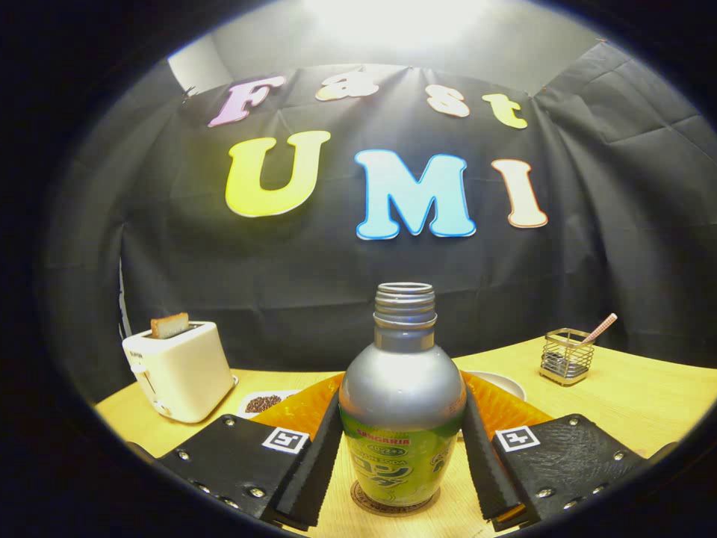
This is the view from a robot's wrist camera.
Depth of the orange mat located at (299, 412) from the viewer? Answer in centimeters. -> 9.4 centimeters.
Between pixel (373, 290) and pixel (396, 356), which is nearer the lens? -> Pixel (396, 356).
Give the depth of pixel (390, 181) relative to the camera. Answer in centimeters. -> 58.6 centimeters.
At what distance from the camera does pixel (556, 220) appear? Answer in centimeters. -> 60.3 centimeters.
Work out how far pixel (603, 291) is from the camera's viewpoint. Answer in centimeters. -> 52.8 centimeters.
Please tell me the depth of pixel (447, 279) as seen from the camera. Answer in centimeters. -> 58.0 centimeters.
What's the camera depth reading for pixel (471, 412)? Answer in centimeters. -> 8.2 centimeters.
